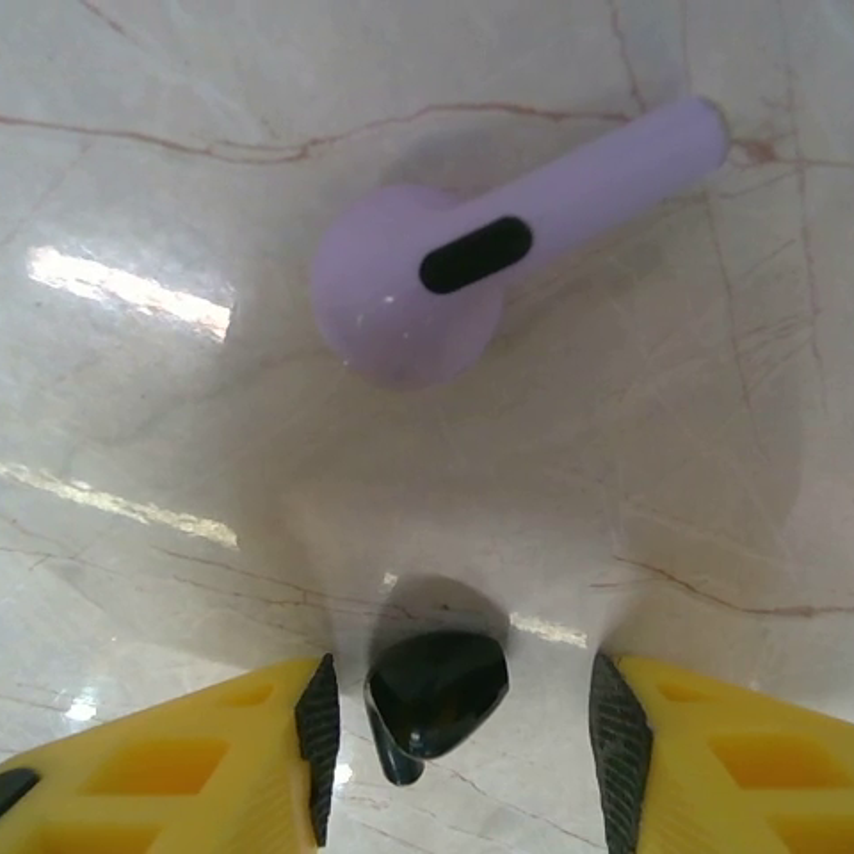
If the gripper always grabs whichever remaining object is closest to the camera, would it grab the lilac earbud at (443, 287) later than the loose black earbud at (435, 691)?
No

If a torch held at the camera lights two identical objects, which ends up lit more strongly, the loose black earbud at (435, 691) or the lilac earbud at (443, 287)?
The lilac earbud

